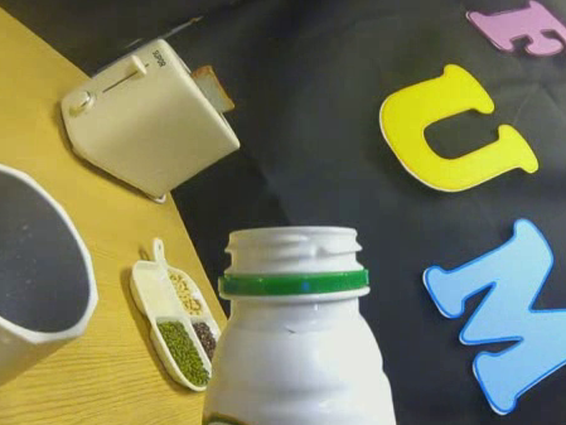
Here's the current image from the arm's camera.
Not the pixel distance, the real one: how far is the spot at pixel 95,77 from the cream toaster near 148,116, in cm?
Close to 10.7 centimeters.
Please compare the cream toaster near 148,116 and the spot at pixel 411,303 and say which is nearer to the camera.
The cream toaster near 148,116 is nearer.
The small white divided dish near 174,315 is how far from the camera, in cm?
Roughly 42.9 centimeters.
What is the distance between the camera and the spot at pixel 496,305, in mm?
Approximately 661 millimeters.
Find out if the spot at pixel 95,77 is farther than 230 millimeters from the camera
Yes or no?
Yes
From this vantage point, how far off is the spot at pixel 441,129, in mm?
The spot at pixel 441,129 sits about 766 millimeters away.
